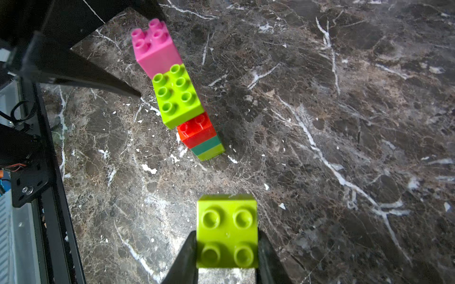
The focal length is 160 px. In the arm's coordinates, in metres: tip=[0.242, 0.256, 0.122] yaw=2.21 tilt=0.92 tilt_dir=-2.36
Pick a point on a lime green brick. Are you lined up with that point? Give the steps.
Lime green brick: pixel (226, 230)
Spot straight below the gripper: (226, 236)
Offset right in the picture ~ 0.003 m
Offset up in the picture ~ 0.004 m
Picture right, in the arm's axes = (cos(yaw), sin(yaw)) = (cos(2.21), sin(2.21)) = (-0.597, 0.803)
Picture up, in the arm's axes = (-sin(yaw), cos(yaw)) = (-0.803, -0.597)
Move = offset right * picture right + offset up * picture up = 0.003 * (-0.597, 0.803) + 0.004 * (-0.803, -0.597) = (-0.005, 0.000) m
New position = tip + move = (0.242, 0.256) + (-0.005, 0.000) = (0.237, 0.256) m
Length of the move = sqrt((-0.005)**2 + 0.000**2) = 0.005 m
Lined up (within 0.02 m)? 0.005 < 0.02, so yes
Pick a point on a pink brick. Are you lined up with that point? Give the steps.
Pink brick: pixel (157, 54)
Spot straight below the gripper: (226, 236)
Offset right in the picture ~ -0.052 m
Offset up in the picture ~ 0.120 m
Picture right, in the arm's axes = (cos(yaw), sin(yaw)) = (cos(2.21), sin(2.21)) = (-0.597, 0.803)
Picture up, in the arm's axes = (-sin(yaw), cos(yaw)) = (-0.803, -0.597)
Move = offset right * picture right + offset up * picture up = -0.052 * (-0.597, 0.803) + 0.120 * (-0.803, -0.597) = (-0.065, -0.113) m
New position = tip + move = (0.242, 0.256) + (-0.065, -0.113) = (0.177, 0.143) m
Length of the move = sqrt((-0.065)**2 + (-0.113)**2) = 0.130 m
Lined up (within 0.02 m)? 0.130 >= 0.02, so no
